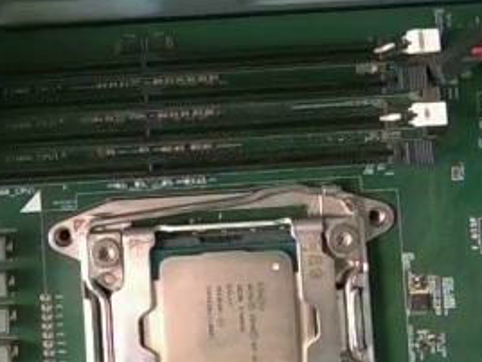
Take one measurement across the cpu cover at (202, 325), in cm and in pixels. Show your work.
Actual span: about 8.2 cm
Opposite edges: (85, 332), (369, 316)
Span in the image = sqrt((369 - 85)^2 + (332 - 316)^2) = 284 px
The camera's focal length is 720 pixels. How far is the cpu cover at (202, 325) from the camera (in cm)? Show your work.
Distance from the camera = focal length * actual span / span in the image = 720 * 8.2 / 284 = 20.8 cm
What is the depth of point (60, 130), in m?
0.215
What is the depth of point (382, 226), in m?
0.211
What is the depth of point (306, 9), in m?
0.219
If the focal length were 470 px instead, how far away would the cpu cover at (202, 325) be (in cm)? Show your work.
Distance from the camera = focal length * actual span / span in the image = 470 * 8.2 / 284 = 13.6 cm
